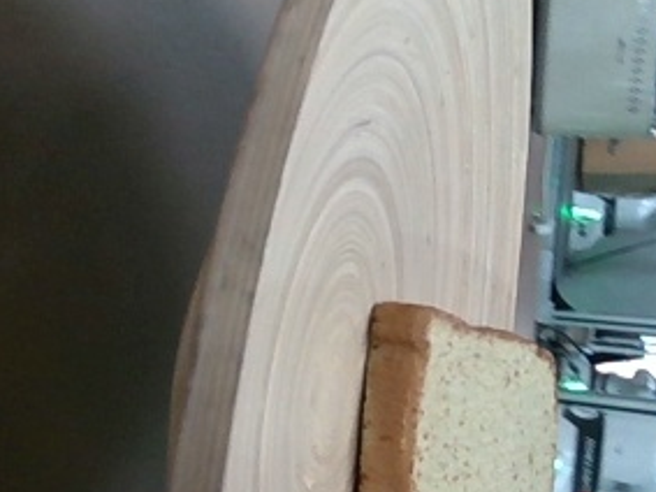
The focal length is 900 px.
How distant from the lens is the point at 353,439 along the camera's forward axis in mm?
255

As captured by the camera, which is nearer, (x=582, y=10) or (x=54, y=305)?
(x=54, y=305)

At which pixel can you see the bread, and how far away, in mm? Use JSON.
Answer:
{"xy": [443, 481], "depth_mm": 270}

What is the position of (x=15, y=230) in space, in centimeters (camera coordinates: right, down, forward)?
(-7.1, -0.3, 20.0)

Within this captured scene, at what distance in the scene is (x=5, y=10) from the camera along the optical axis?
0.629 ft

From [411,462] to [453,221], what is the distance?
0.086m

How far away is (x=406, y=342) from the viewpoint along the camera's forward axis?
0.256 m

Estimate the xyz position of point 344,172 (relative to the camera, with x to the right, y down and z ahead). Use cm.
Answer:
(0.3, -1.7, 21.8)

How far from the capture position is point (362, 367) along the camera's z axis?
10.19 inches

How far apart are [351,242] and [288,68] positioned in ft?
0.373

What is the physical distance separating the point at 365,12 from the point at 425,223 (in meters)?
0.091

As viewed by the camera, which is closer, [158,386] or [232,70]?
[158,386]

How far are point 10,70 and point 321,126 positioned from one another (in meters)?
0.069

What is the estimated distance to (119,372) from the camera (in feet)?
0.812

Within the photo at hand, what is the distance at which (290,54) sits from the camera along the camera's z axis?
122mm

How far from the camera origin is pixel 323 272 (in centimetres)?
21.8

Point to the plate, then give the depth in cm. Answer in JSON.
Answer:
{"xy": [355, 249], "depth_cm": 23.6}

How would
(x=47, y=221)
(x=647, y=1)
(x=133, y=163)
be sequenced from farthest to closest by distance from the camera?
(x=647, y=1), (x=133, y=163), (x=47, y=221)

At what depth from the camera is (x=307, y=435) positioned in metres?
0.220
